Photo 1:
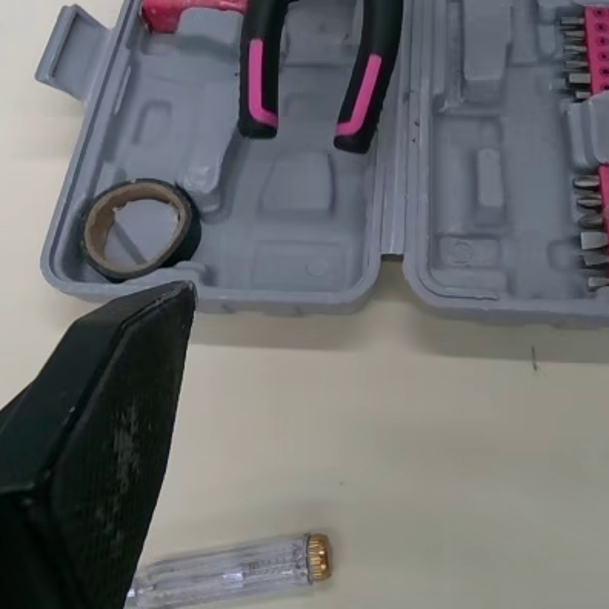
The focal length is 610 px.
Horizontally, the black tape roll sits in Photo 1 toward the left.
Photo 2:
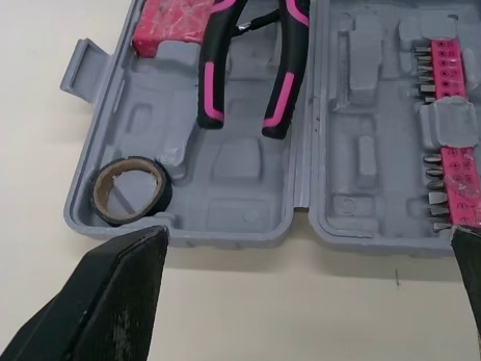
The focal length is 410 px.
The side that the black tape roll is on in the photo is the left.
